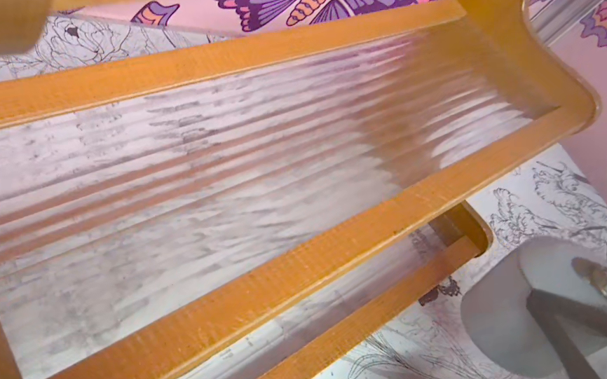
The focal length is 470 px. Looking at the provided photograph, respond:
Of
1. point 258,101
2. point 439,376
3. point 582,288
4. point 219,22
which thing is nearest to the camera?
point 258,101

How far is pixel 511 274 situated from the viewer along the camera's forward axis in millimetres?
414

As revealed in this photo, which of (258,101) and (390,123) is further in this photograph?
(390,123)

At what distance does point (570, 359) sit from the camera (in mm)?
381

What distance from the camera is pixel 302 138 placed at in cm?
30.5

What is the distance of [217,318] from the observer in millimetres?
195

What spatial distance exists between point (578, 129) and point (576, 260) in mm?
118

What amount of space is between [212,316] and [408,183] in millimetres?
172

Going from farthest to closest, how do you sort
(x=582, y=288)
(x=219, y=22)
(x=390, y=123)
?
(x=219, y=22), (x=582, y=288), (x=390, y=123)

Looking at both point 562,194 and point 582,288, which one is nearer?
point 582,288

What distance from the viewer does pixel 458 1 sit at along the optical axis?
1.643 feet

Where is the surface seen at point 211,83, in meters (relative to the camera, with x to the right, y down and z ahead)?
(-0.056, -0.061, 0.287)

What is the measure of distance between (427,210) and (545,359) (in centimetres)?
17.6

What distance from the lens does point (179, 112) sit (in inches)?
10.29

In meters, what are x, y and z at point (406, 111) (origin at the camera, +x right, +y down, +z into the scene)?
(0.065, -0.051, 0.375)

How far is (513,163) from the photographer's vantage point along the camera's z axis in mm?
390

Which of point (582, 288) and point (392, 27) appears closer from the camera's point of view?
point (582, 288)

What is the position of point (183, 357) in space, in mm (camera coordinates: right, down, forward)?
(-45, 60, 177)

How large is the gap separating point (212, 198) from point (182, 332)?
0.256 ft

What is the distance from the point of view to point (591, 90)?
1.553 ft

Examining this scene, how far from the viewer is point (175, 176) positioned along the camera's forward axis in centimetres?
23.8

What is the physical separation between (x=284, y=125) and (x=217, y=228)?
91 millimetres

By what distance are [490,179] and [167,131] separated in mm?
219
